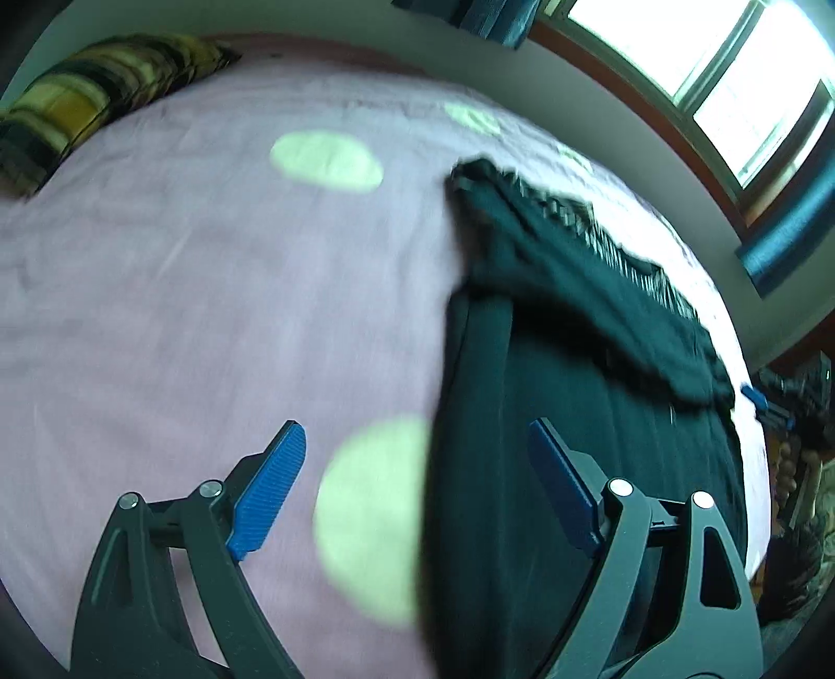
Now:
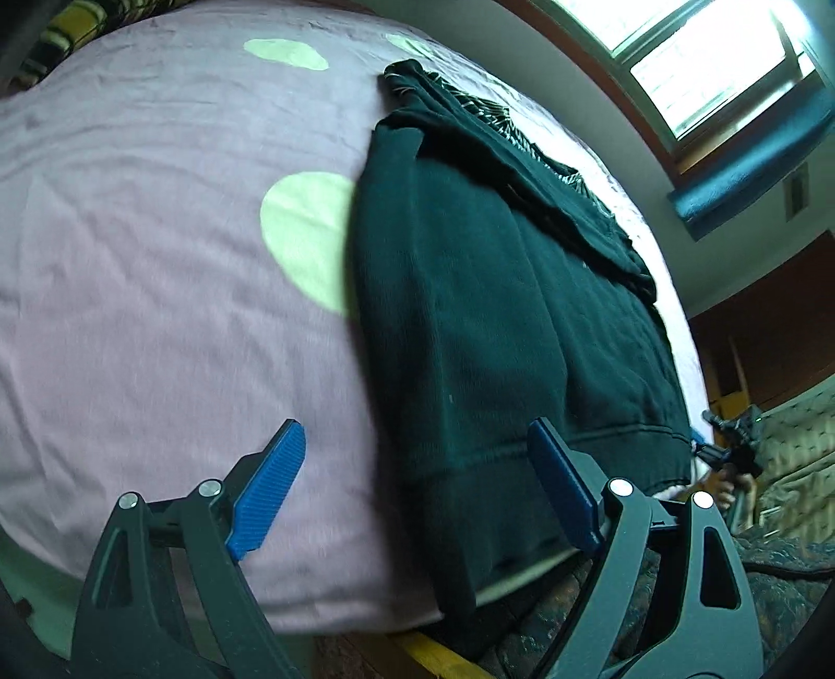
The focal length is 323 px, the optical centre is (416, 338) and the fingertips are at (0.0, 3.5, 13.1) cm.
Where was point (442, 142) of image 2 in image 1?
[535, 314]
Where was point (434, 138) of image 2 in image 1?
[526, 310]
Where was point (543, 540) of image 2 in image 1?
out of view
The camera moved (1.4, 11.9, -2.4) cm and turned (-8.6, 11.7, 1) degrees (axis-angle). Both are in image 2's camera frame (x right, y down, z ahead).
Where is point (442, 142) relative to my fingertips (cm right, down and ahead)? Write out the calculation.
Match in image 1: (535, 314)
Lens distortion: too large to triangulate
Depth by eye: about 23.9 cm
Right of the camera: about 2.2 cm
Down from the camera: about -16.7 cm
From the fingertips = (right, down, depth) - fingertips = (2.2, -16.7, 23.9) - (0.0, 3.5, 13.1) = (2.2, -20.2, 10.8) cm
Between the fingers? no
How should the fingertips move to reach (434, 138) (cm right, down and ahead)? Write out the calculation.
Match in image 1: (526, 310)
Lens distortion: too large to triangulate
Depth by eye: about 23.5 cm
Right of the camera: about 1.6 cm
Down from the camera: about -16.9 cm
From the fingertips = (right, down, depth) - fingertips = (1.6, -16.9, 23.5) - (0.0, 3.5, 13.1) = (1.6, -20.4, 10.4) cm
Between the fingers? no
